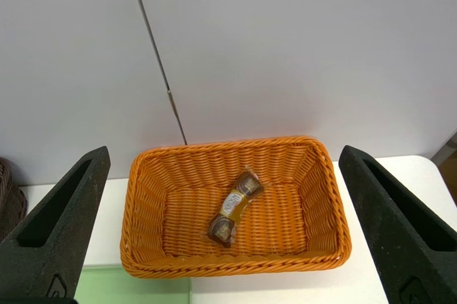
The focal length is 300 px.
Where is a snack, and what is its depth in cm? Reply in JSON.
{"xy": [247, 189], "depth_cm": 45.7}
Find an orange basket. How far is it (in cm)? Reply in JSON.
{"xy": [293, 234], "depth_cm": 45.5}
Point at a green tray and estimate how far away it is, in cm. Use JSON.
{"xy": [126, 300], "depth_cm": 45.2}
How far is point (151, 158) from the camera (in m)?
0.477
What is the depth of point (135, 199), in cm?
44.4
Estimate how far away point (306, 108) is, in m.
0.412
